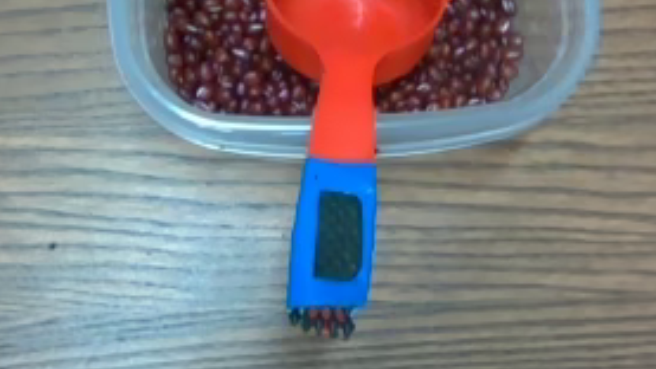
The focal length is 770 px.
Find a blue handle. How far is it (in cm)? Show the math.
Pixel: (332, 228)
Endpoints: (328, 306), (337, 164)
Size in the image = √((337 - 328)² + (306 - 164)²) = 142 px
Physical size ≈ 4.2 cm
Distance from the camera = focal length × physical size / size in the image = 770 × 4.2 / 142 = 22.8 cm
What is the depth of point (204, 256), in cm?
30.5
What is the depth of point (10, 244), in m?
0.304
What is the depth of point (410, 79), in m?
0.291
